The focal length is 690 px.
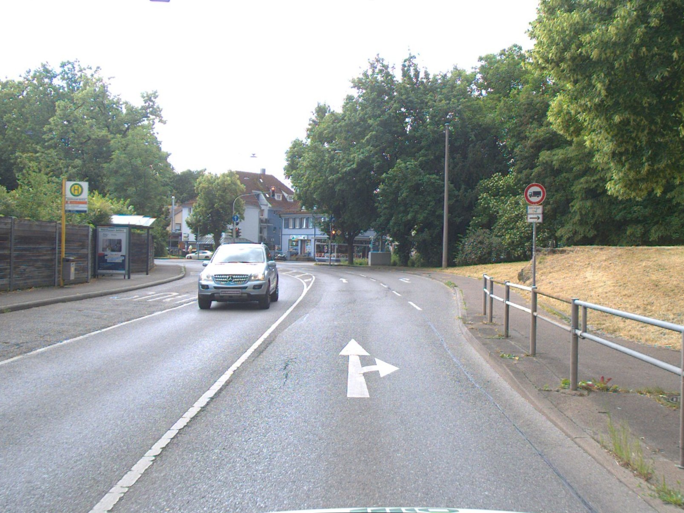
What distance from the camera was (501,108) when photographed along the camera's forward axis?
57.1m

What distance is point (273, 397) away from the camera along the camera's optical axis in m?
7.38

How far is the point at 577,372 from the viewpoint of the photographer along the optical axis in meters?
8.28

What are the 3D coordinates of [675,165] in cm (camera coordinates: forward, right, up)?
(1217, 598, 156)

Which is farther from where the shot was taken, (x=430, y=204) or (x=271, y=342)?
(x=430, y=204)

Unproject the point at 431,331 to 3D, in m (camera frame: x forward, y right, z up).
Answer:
(13.56, 1.78, -1.41)

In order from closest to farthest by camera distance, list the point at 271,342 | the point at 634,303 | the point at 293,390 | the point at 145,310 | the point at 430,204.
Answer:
the point at 293,390
the point at 271,342
the point at 634,303
the point at 145,310
the point at 430,204

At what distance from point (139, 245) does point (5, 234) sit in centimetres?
1781

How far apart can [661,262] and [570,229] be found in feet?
78.5

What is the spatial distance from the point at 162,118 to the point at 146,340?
41693 millimetres

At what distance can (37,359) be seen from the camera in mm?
9933

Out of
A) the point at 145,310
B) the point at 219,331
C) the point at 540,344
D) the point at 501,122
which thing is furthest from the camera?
the point at 501,122

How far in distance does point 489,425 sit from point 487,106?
53.5m

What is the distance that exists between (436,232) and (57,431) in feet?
151

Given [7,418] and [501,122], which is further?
[501,122]

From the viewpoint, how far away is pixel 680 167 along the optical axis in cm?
1220

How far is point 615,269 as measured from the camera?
21.7m

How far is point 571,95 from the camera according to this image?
1070cm

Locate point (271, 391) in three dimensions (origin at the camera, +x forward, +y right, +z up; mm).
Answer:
(7699, -778, -1426)

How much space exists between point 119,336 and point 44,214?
42.1 feet

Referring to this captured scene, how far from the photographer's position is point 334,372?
28.9 feet

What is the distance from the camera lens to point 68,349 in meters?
11.0

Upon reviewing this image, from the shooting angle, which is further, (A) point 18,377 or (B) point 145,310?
(B) point 145,310
